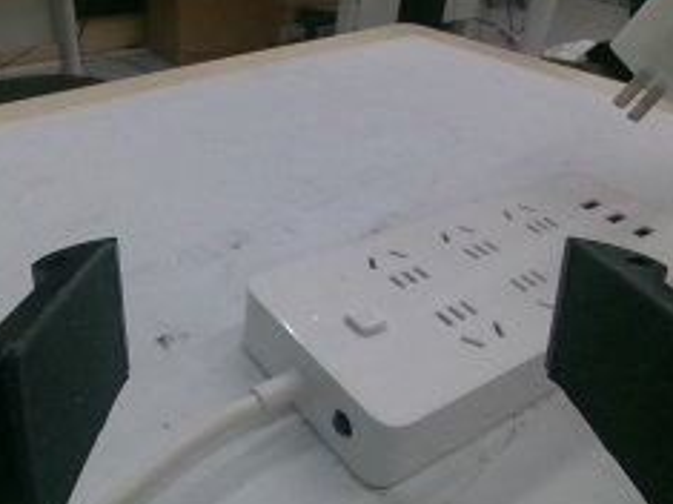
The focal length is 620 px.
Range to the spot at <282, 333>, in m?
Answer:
0.215m
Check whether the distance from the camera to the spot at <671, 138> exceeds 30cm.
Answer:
Yes
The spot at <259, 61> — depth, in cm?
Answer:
58.7cm
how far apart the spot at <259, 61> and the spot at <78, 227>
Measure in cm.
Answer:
33.4cm
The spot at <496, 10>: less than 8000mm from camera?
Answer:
Yes
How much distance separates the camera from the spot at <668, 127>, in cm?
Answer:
51.8cm
